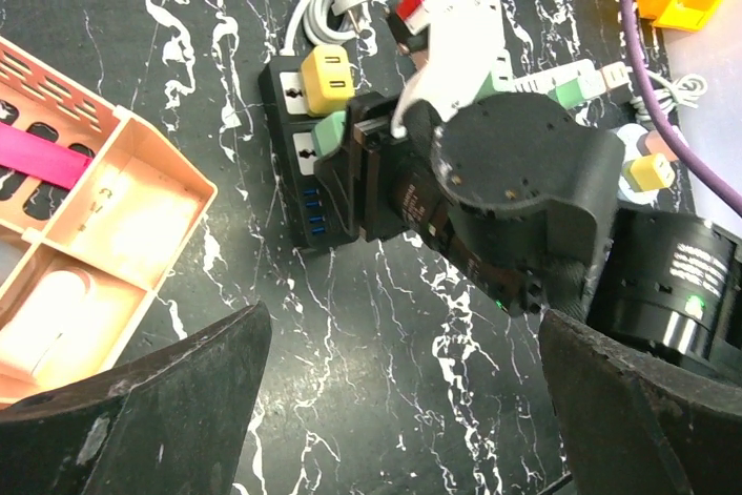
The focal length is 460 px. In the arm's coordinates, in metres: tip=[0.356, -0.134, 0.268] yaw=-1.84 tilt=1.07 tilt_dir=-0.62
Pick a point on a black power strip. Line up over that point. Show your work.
Black power strip: at (318, 235)
Spot straight below the gripper: (238, 302)
Offset right in the image ≈ 0.055 m
Offset up in the image ≈ 0.053 m
Image right, in the arm's axes = (cos(yaw), sin(yaw)) = (cos(-1.84), sin(-1.84)) = (-0.266, -0.964)
Image up, in the arm's axes = (-sin(yaw), cos(yaw)) = (0.964, -0.266)
Move = offset right × image right + offset up × image up = 0.055 × (-0.266, -0.964) + 0.053 × (0.964, -0.266) = (0.036, -0.067) m
New position = tip + move = (0.356, -0.134) + (0.036, -0.067) = (0.392, -0.201) m
Length of the move = √(0.036² + (-0.067)²) = 0.076 m
Lined up before the move (within 0.02 m)? 0.076 ≥ 0.02, so no
